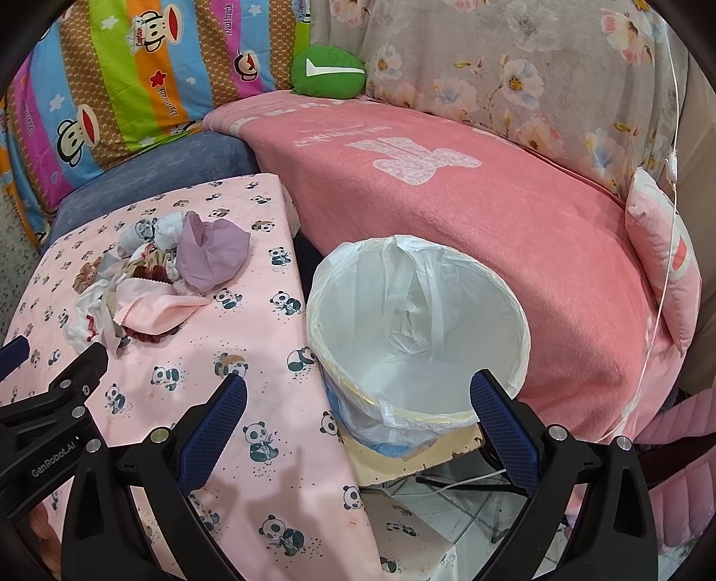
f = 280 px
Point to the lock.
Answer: I don't see the lock anywhere in the frame.
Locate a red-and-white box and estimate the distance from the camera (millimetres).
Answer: The camera can't see the red-and-white box from here.
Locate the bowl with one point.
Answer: I can't find the bowl in this picture.
